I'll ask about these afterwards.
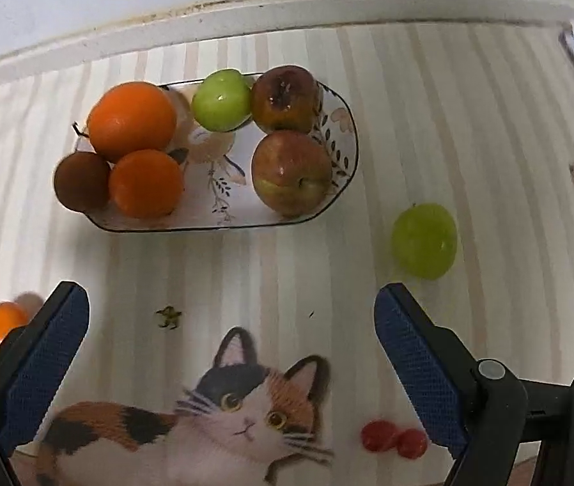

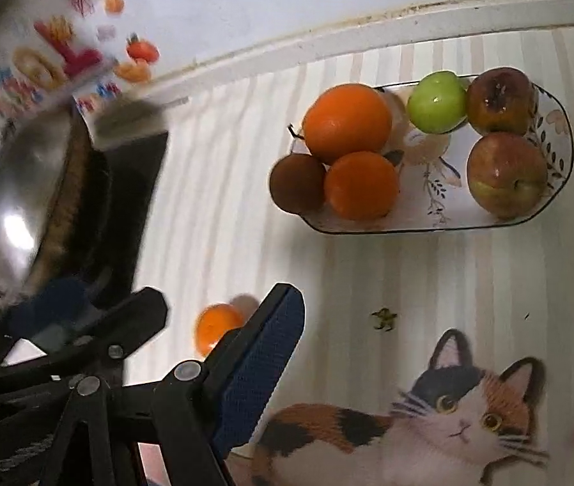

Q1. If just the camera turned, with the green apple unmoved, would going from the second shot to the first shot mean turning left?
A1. no

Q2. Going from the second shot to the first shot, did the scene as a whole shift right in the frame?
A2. no

